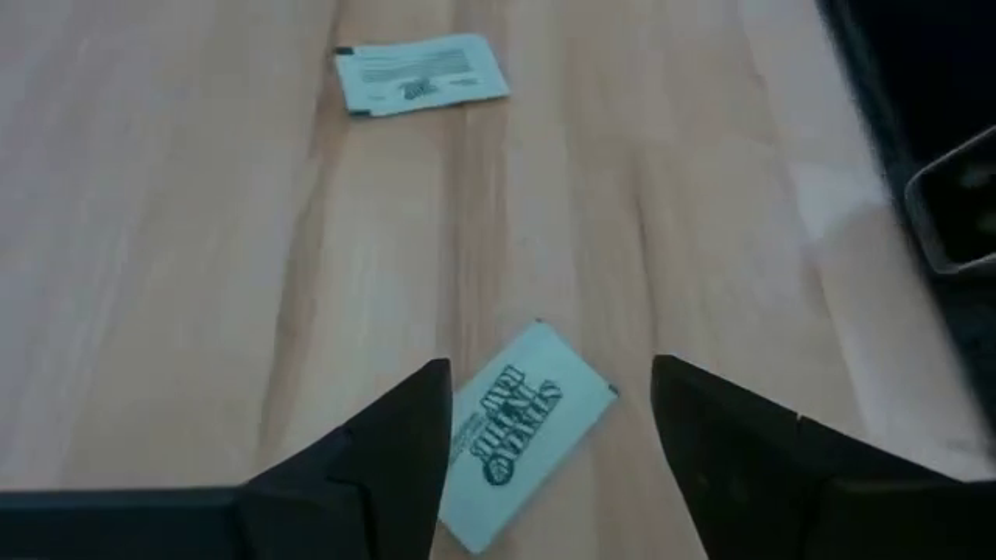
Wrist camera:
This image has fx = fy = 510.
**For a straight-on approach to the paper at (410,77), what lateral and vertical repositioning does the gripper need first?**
Left 4.6 cm, then up 6.5 cm.

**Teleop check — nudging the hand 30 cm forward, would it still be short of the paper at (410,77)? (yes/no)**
No.

